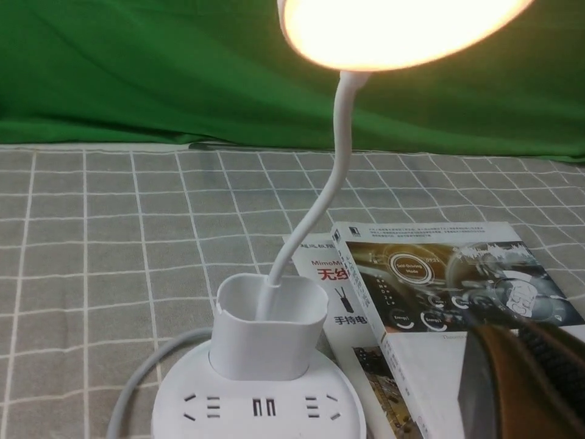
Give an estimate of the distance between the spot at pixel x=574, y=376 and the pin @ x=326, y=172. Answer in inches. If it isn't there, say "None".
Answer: None
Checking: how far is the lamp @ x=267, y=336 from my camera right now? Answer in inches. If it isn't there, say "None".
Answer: 13.2in.
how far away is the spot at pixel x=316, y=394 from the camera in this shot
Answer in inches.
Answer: 14.2in.
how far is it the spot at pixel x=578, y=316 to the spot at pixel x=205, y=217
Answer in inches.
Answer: 13.8in.
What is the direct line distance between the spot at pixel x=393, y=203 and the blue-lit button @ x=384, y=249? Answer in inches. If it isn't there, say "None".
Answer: None
